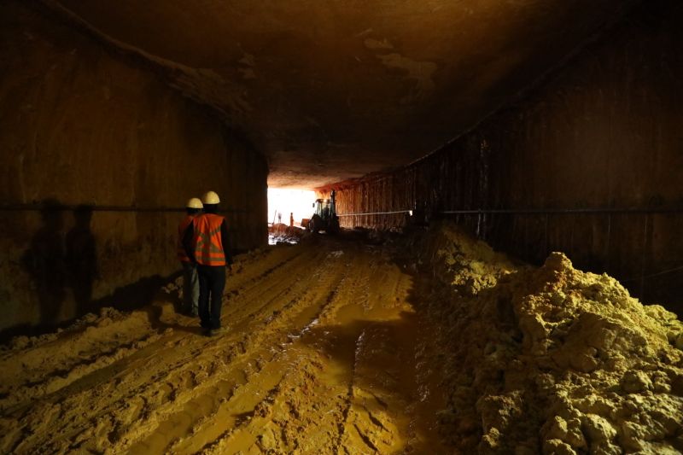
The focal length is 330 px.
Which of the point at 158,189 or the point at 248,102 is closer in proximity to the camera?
the point at 158,189

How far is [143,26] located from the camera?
170 inches

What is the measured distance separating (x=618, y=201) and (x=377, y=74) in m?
4.08

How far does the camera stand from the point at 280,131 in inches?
360

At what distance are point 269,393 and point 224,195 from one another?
6558 millimetres

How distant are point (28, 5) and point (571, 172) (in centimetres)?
724

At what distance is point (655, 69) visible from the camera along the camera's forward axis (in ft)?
12.3

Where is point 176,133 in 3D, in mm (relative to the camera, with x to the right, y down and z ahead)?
(-3271, -1859, 6469)

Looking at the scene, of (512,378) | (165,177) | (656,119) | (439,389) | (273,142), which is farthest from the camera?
(273,142)

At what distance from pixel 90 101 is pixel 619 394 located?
21.3 ft

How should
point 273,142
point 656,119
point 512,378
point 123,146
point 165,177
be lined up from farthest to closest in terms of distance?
1. point 273,142
2. point 165,177
3. point 123,146
4. point 656,119
5. point 512,378

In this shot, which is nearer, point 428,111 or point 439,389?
point 439,389

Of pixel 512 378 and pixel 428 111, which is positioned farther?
pixel 428 111

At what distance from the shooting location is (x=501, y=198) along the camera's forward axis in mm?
6930

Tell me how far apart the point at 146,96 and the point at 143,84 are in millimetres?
200

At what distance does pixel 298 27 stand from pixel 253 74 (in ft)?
5.64

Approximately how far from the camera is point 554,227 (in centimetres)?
526

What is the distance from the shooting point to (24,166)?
3.89 metres

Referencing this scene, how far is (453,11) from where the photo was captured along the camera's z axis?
3.99 meters

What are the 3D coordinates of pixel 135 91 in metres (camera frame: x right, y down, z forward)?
(-3.36, -2.21, 5.33)

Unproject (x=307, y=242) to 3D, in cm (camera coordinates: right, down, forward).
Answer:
(-122, 56, 1184)

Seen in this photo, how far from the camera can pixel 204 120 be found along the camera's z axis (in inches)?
293

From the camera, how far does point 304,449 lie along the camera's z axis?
2.28 m
